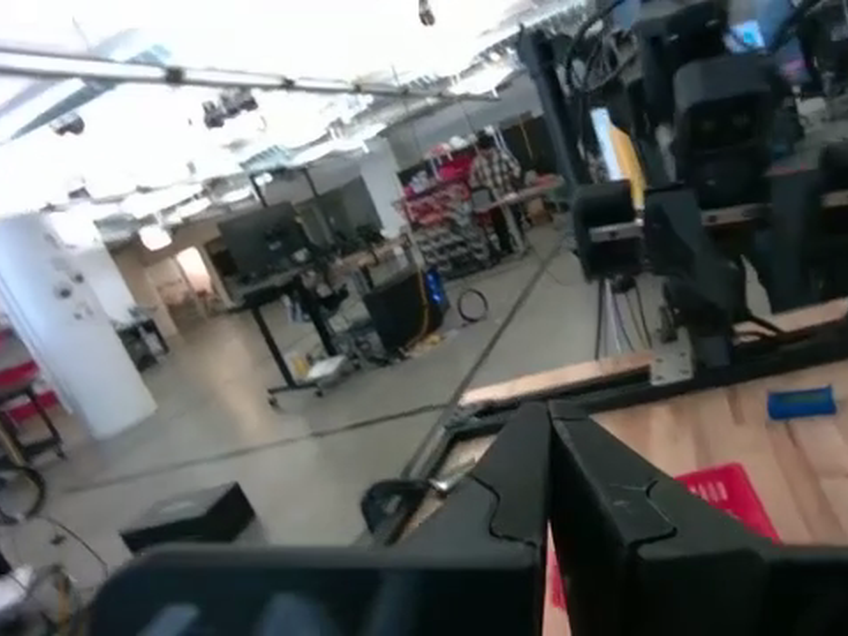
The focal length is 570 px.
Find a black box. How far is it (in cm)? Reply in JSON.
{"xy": [204, 514], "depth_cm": 258.1}
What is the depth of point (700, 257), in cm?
32.3
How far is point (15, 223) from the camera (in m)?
4.500
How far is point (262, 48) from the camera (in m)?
4.429
